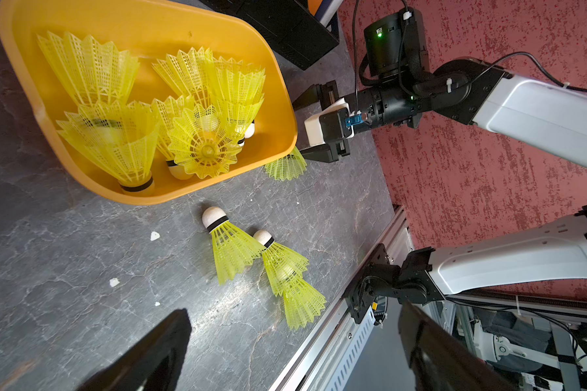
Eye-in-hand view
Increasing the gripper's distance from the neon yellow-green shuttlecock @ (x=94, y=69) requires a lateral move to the right.
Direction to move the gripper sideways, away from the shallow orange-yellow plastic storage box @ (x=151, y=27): right.
